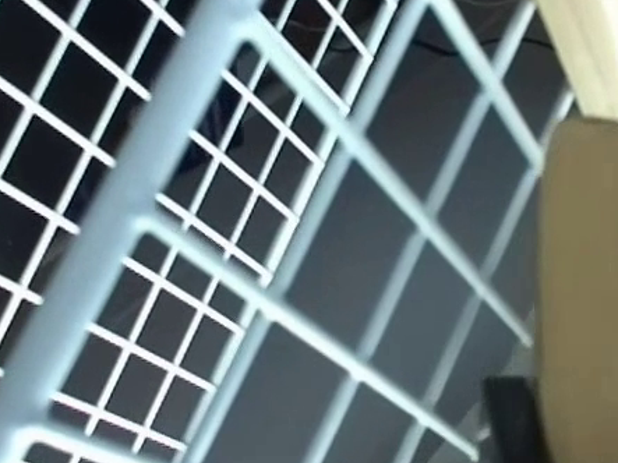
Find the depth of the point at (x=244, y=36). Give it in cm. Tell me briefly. The point at (x=244, y=36) is at a depth of 13.3 centimetres.
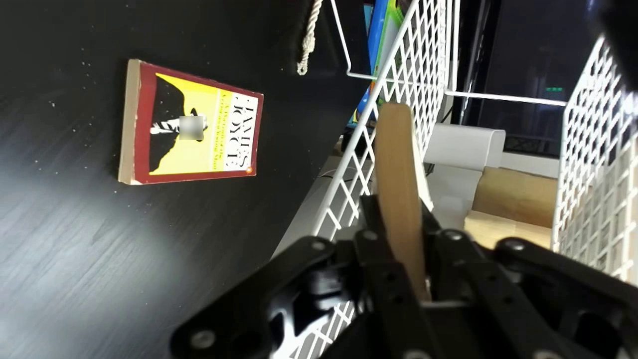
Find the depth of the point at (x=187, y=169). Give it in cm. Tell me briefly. The point at (x=187, y=169) is at a depth of 38.0 centimetres.
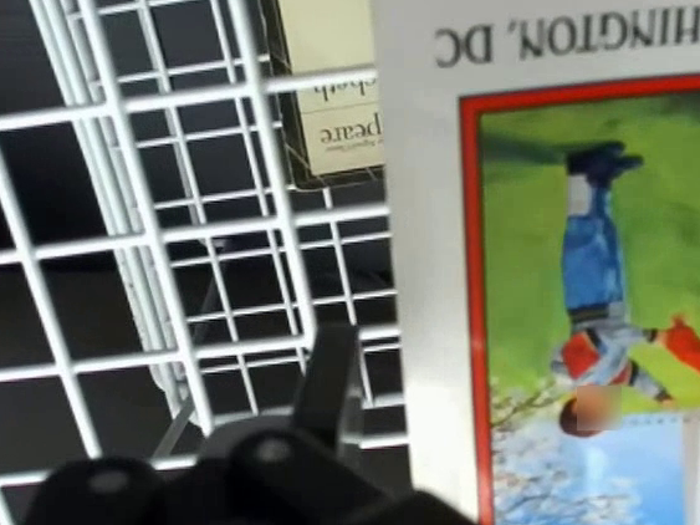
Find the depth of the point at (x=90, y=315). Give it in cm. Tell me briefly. The point at (x=90, y=315) is at a depth of 62.2 centimetres.
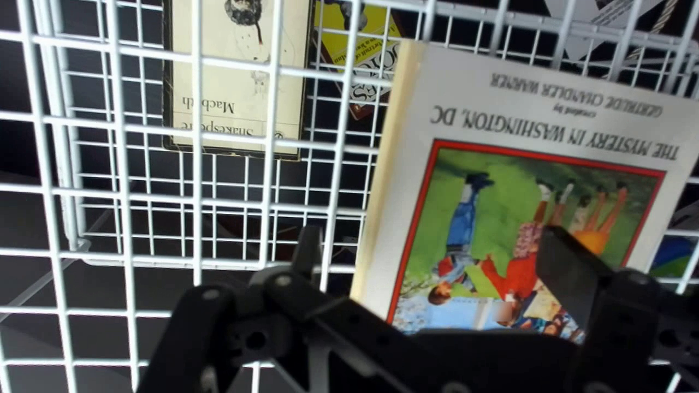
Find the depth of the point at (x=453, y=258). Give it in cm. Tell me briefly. The point at (x=453, y=258) is at a depth of 16.4 centimetres.
